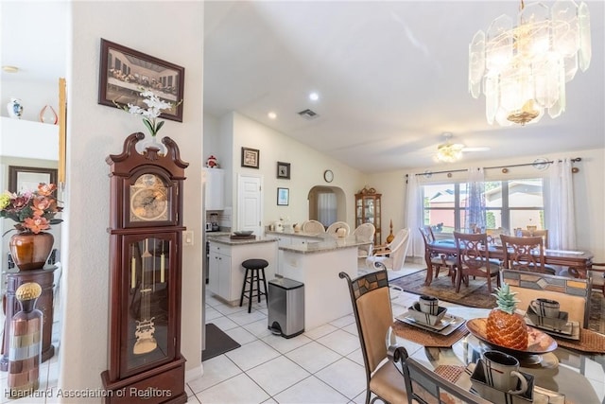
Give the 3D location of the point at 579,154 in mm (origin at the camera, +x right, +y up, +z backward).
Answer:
(4811, 822, -4703)

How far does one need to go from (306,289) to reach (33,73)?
169 inches

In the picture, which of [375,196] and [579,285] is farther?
[375,196]

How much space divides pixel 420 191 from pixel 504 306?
595cm

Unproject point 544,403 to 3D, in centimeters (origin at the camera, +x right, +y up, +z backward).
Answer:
(81, -67, -91)

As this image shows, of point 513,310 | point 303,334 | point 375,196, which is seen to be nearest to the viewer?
point 513,310

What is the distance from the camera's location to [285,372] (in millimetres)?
2248

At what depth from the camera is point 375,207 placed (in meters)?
7.38

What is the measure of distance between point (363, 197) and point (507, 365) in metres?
6.52

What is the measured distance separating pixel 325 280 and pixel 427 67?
2748 mm

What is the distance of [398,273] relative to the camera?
5672mm

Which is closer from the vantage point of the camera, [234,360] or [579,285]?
[579,285]

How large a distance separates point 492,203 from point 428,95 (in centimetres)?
359

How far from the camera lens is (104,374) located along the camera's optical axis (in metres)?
1.76

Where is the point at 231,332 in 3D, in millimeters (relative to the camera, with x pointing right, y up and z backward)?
(-786, -1437, -2977)

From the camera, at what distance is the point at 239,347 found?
265cm

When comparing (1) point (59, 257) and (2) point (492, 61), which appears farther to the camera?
(1) point (59, 257)

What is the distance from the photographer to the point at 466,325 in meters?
1.35

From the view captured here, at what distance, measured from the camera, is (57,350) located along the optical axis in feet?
8.50

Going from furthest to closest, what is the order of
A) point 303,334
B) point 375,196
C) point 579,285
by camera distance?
point 375,196 > point 303,334 > point 579,285

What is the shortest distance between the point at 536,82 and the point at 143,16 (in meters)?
2.99

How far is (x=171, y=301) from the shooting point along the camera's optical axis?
185 cm

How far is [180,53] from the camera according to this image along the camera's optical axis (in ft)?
7.10
